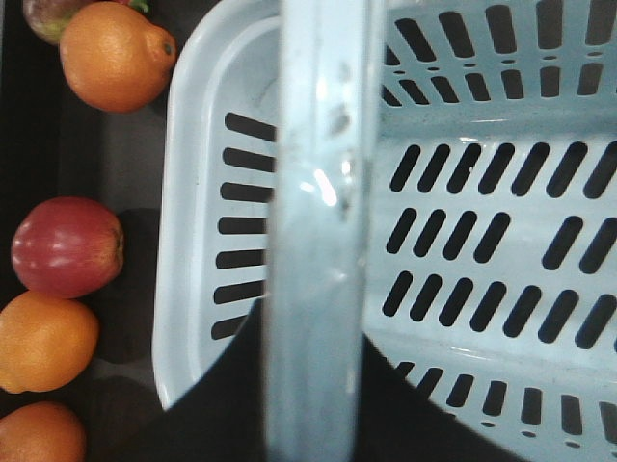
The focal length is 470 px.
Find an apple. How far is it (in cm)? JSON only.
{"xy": [67, 245], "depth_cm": 40.3}
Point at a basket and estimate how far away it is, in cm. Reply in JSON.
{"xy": [492, 302], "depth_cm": 27.7}
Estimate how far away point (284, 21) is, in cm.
6.8
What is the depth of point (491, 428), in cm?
22.5
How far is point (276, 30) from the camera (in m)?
0.192
